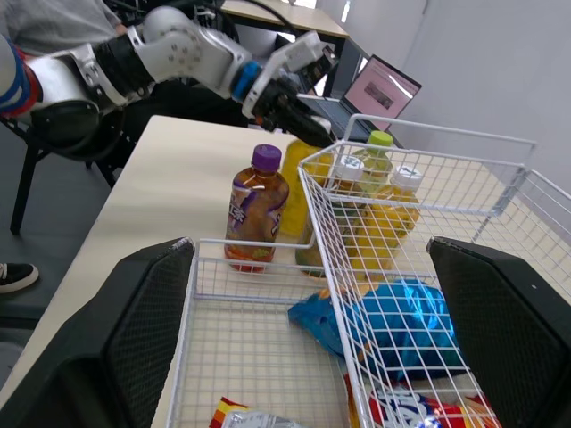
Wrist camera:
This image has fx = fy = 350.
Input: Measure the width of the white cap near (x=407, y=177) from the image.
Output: I'd say 2.9 centimeters.
